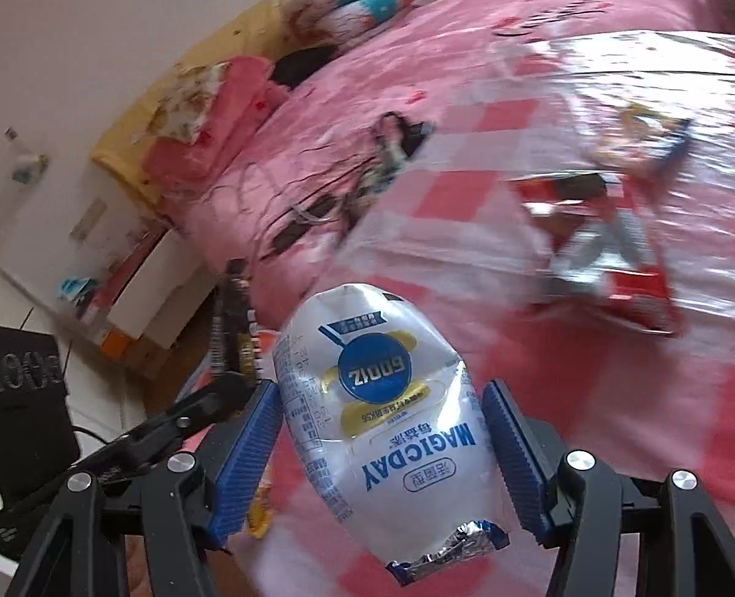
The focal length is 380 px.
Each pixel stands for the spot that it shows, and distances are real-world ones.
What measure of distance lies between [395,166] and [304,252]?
18.6 cm

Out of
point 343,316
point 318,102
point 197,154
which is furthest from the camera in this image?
point 197,154

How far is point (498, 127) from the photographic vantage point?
0.974 feet

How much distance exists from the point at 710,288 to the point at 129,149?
2172 millimetres

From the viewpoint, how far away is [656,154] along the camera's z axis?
0.165 metres

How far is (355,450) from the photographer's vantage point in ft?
0.308

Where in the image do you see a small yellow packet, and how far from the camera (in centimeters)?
(639,132), 18.4 centimeters

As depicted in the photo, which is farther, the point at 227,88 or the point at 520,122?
the point at 227,88

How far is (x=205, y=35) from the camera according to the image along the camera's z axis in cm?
163.8

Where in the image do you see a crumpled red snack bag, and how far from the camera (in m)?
(605,258), 0.140 m

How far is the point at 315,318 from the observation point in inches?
4.64

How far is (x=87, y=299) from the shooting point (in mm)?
1517

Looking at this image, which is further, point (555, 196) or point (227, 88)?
point (227, 88)

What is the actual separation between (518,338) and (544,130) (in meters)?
0.189

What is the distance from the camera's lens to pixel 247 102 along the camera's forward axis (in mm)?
1442

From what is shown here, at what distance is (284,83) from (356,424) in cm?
190.7

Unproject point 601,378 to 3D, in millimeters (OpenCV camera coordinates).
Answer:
(101, 35, 139)

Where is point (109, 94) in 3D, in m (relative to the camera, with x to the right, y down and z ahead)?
(-1.408, -1.073, 1.460)

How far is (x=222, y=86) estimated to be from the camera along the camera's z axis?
4.426 ft

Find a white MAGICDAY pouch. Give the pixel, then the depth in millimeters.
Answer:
(384, 425), 97 millimeters
